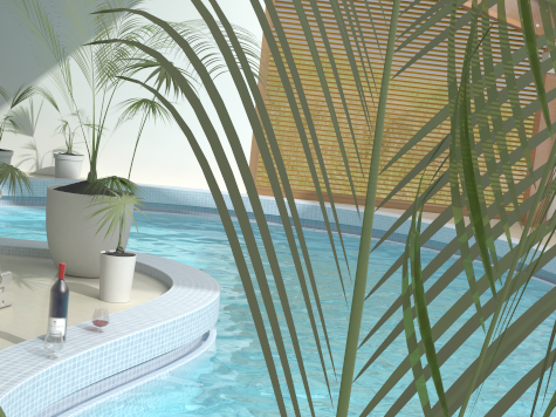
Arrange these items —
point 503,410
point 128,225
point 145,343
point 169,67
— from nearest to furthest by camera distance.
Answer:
point 503,410 → point 169,67 → point 145,343 → point 128,225

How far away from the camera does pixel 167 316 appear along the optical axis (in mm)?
6557

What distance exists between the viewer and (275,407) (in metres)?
6.04

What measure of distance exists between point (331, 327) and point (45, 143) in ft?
24.8

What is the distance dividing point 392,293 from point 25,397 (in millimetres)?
5493

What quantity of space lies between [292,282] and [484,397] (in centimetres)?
353

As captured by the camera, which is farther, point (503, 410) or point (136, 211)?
point (136, 211)

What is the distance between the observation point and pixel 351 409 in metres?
6.14

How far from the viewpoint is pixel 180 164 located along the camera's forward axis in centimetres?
1471

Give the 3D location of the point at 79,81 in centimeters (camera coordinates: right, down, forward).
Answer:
(-274, -175, 1451)

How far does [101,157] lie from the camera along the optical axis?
14.7 meters

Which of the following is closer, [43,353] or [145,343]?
[43,353]

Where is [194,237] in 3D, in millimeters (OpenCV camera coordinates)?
(-968, 337, 12176)

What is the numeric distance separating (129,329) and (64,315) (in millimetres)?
557

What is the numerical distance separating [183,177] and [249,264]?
4.24 m

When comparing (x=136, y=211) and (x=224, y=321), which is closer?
(x=224, y=321)

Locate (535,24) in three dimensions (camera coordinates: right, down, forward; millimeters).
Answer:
(3587, -2566, 14386)

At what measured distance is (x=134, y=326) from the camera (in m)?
6.23

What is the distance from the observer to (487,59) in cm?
47

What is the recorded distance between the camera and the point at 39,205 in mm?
13386

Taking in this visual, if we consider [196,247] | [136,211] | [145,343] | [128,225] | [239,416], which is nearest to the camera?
[239,416]

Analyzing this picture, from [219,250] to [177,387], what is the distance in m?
5.24

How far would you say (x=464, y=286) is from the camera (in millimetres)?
10772
